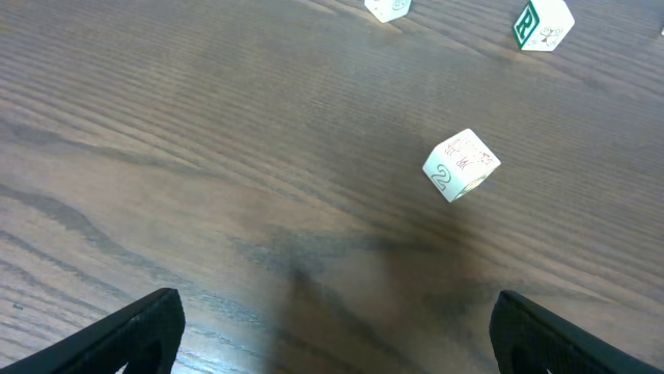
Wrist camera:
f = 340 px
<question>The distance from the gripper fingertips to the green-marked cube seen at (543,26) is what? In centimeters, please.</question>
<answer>around 29.9 centimeters</answer>
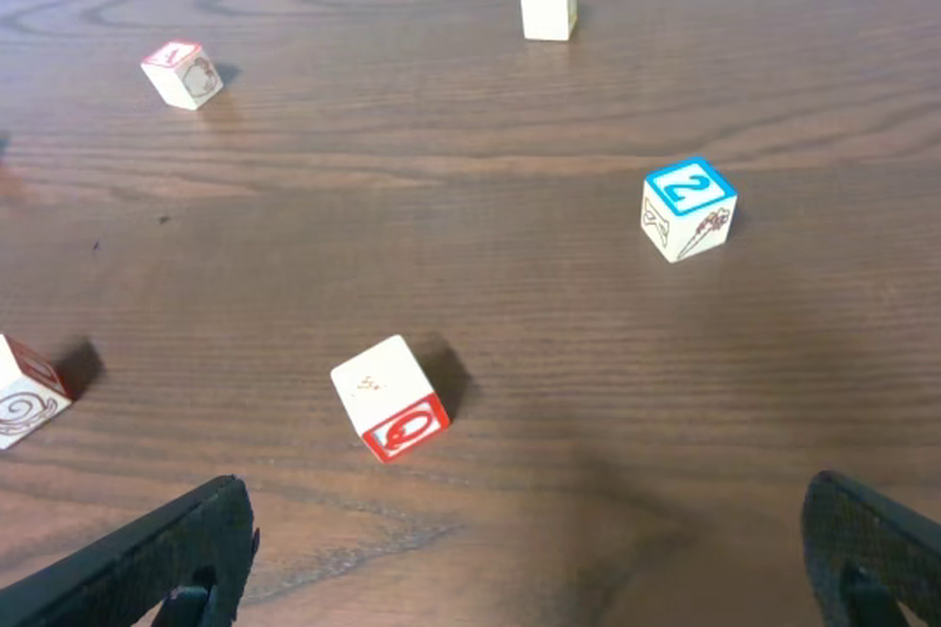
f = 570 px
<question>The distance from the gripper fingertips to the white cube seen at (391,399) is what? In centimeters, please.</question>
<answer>around 11.8 centimeters</answer>
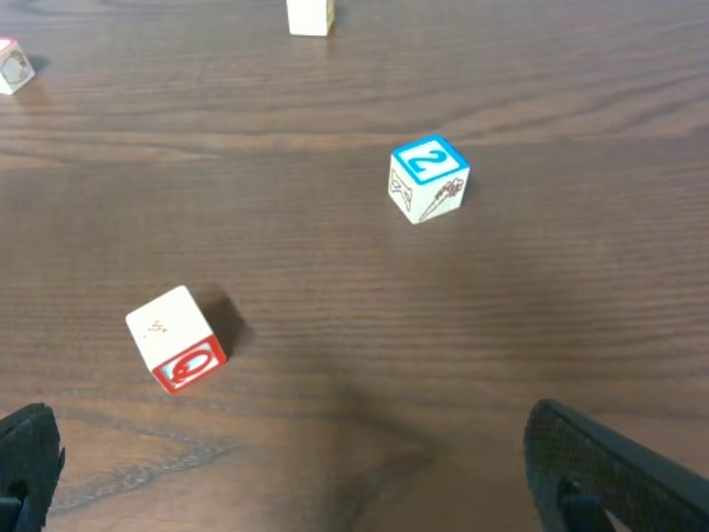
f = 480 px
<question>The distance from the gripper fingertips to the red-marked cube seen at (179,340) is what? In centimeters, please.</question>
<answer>around 11.8 centimeters</answer>
